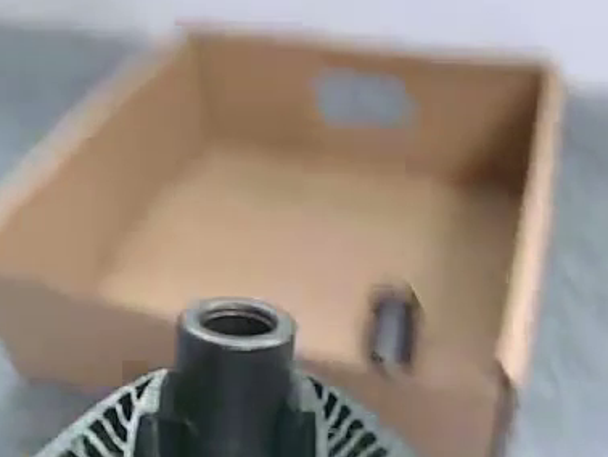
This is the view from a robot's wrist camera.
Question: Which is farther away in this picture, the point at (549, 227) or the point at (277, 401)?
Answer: The point at (549, 227).

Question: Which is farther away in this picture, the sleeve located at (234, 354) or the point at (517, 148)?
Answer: The point at (517, 148).

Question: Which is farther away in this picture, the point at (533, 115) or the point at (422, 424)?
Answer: The point at (533, 115).

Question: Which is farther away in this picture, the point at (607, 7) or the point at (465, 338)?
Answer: The point at (607, 7).

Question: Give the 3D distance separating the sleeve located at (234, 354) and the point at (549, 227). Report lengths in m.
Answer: 0.269 m.

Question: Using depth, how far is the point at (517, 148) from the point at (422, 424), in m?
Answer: 0.191 m.

